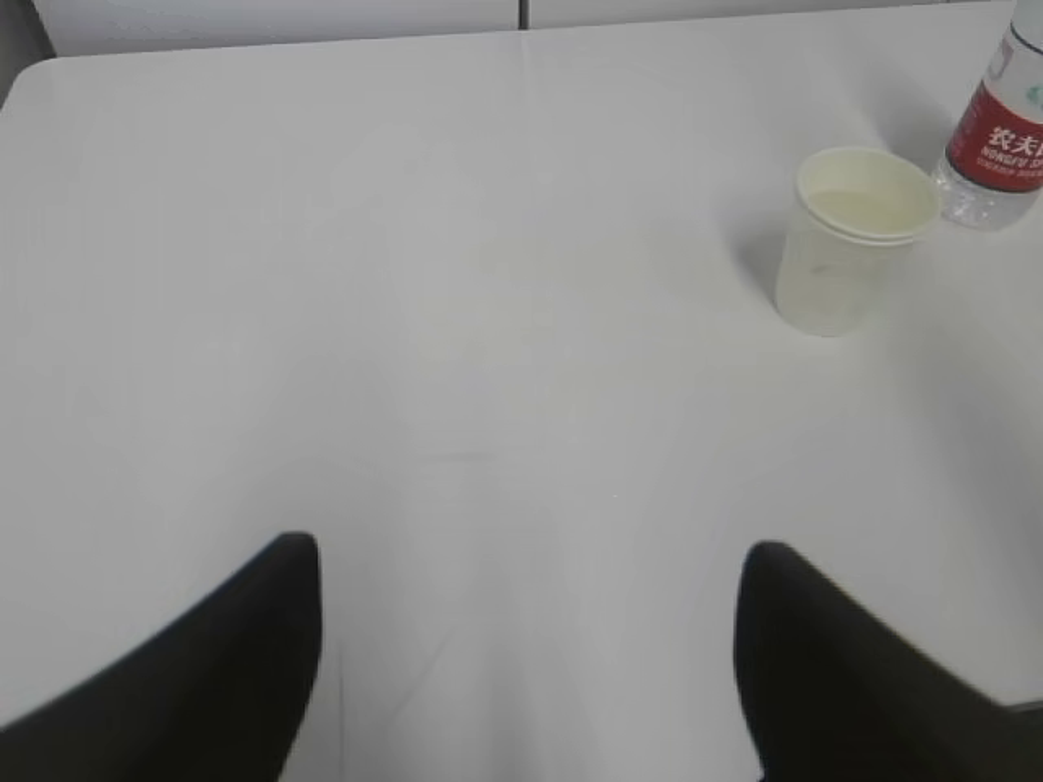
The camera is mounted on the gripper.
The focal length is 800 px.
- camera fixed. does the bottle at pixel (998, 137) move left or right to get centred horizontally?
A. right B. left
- B. left
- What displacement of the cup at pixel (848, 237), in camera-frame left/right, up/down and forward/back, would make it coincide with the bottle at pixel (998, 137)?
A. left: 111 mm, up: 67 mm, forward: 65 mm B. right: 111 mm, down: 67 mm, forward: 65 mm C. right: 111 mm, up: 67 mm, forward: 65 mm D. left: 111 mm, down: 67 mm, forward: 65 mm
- C. right: 111 mm, up: 67 mm, forward: 65 mm
